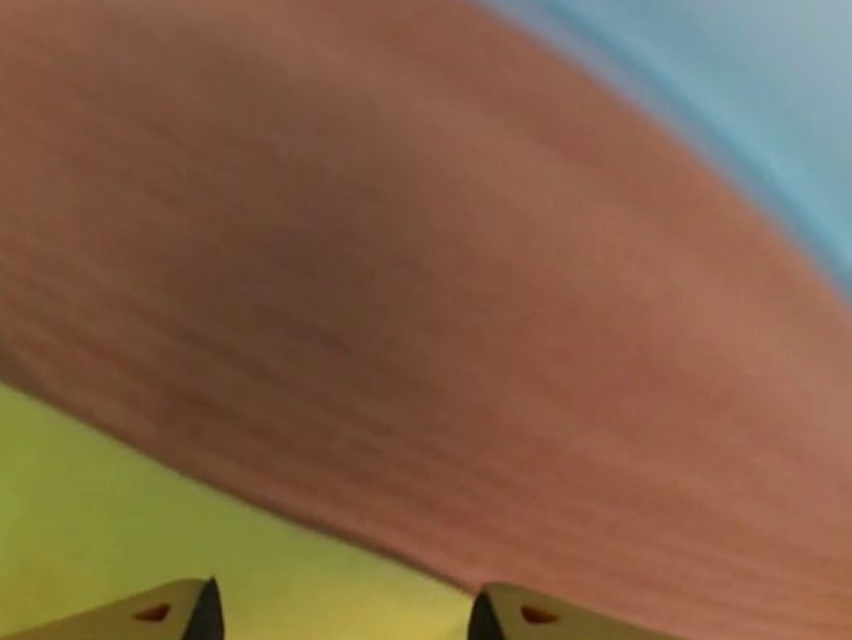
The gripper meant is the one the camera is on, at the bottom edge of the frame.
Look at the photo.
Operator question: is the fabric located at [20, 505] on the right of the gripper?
no

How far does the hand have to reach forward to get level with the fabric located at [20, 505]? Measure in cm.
2.7

